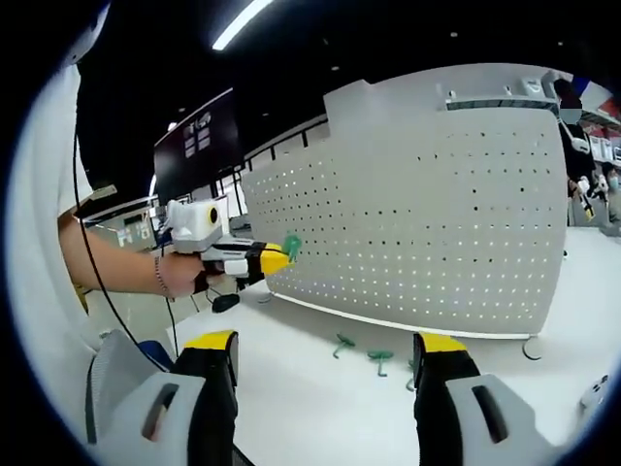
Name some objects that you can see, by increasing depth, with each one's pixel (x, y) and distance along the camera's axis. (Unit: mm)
- white pegboard: [454, 221], 254 mm
- black computer mouse: [221, 304], 560 mm
- large black monitor: [205, 146], 667 mm

